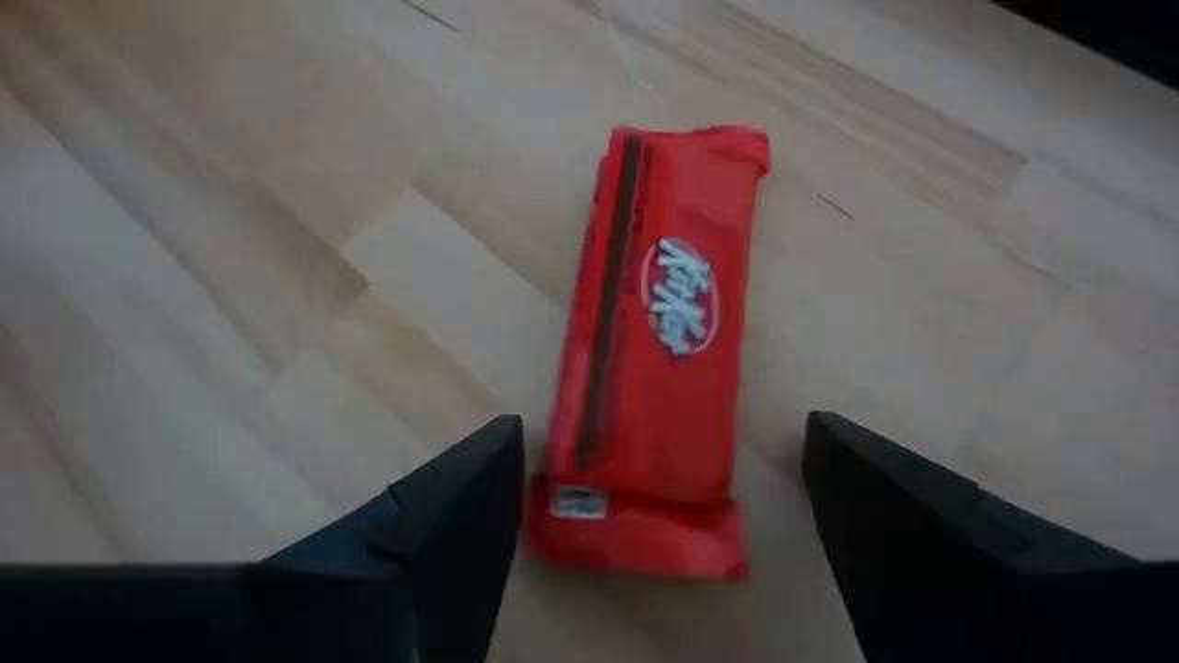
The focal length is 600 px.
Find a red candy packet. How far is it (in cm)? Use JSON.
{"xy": [632, 507], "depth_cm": 9.9}
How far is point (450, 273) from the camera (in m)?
0.128
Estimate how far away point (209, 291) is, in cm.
12.9
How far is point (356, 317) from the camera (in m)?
0.125
